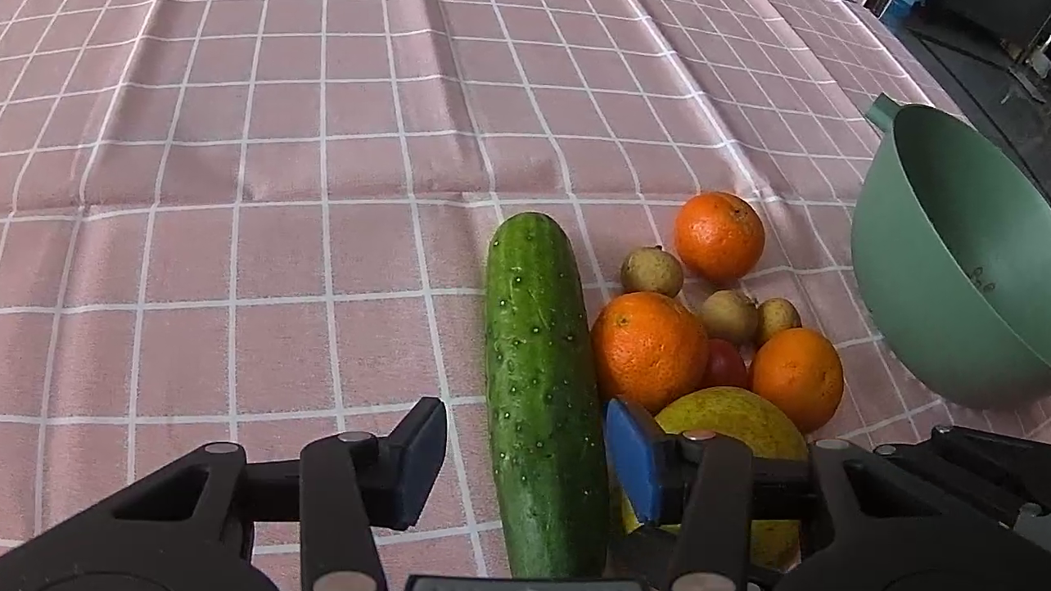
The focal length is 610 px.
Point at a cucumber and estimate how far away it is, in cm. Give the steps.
Location: (543, 389)
Opposite edges: (487, 406), (597, 389)
Size in pixels = sqrt((597 - 487)^2 + (406 - 389)^2) = 111 px
Actual size: about 3.7 cm
Depth = focal length * actual size / size in pixels = 610 * 3.7 / 111 = 20.3 cm
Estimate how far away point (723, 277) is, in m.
0.272
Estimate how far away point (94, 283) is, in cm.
20.2
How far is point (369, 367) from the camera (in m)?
0.218
